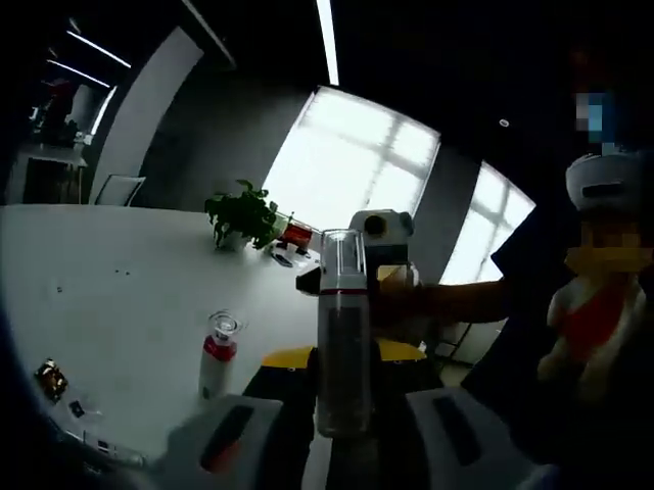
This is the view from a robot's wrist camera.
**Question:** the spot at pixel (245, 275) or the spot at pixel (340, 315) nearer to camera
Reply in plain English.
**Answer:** The spot at pixel (340, 315), it seems.

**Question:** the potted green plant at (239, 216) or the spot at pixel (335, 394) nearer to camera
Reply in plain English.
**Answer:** The spot at pixel (335, 394), it seems.

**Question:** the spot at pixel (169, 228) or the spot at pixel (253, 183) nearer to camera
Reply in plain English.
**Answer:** The spot at pixel (169, 228), it seems.

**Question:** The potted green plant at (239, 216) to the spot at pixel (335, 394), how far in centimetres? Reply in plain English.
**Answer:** Somewhere around 92.7 centimeters.

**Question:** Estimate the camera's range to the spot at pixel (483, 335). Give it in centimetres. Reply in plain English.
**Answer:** I'd estimate 229.8 centimeters.

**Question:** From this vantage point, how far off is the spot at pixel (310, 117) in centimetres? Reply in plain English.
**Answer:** It's about 241.4 centimeters away.

